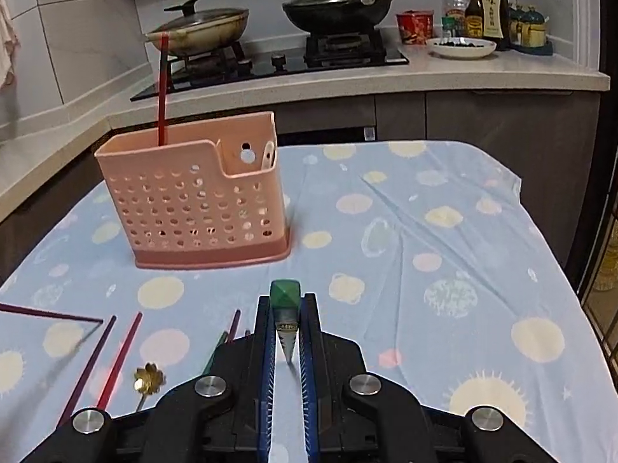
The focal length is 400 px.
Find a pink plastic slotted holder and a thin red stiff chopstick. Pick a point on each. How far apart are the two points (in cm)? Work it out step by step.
Pink plastic slotted holder: at (196, 202), depth ≈ 38.8 cm
Thin red stiff chopstick: at (82, 380), depth ≈ 30.2 cm
Difference across the image ≈ 18.9 cm
Depth difference = 38.8 − 30.2 = 8.6 cm
Total distance = √(difference across the image² + depth difference²) = √(18.9² + 8.6²) = 20.8 cm
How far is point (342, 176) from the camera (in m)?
0.564
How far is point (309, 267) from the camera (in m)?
0.404
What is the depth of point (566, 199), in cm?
93.8
